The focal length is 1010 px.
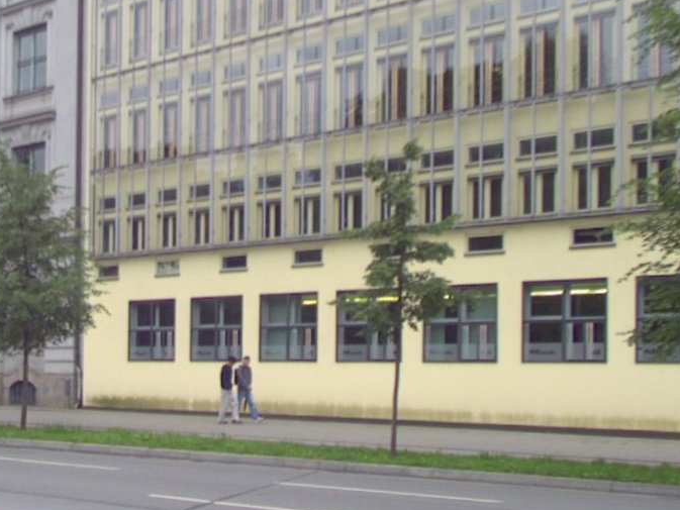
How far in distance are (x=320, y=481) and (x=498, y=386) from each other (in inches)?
545

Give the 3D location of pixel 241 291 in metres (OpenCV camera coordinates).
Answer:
(-2.89, 1.02, 30.03)

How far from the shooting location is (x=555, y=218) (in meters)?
25.8

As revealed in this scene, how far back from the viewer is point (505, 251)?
2631cm

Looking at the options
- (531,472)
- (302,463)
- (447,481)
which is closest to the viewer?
(447,481)

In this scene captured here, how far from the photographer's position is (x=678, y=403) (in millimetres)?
24151

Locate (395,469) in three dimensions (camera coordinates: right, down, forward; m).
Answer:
(0.82, 3.21, 15.93)

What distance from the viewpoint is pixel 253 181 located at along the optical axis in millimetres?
29991

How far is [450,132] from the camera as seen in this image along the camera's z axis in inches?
1075

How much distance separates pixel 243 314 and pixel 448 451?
61.3 ft

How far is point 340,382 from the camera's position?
28.1 meters

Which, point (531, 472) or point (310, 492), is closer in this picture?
point (310, 492)

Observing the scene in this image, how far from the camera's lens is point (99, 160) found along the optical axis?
33127mm

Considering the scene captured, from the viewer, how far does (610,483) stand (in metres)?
14.7

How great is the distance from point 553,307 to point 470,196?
5.60m

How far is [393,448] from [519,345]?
859 centimetres

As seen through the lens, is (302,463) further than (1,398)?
No

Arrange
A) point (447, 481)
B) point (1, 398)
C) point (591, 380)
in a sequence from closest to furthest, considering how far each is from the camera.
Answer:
1. point (447, 481)
2. point (591, 380)
3. point (1, 398)

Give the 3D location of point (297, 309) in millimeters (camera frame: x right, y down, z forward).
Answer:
(-1227, 1511, 29474)

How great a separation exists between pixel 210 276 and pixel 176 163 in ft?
12.3

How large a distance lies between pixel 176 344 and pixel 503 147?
11.0 metres

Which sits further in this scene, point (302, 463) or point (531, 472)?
point (302, 463)

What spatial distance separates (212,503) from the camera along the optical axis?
9.90 m
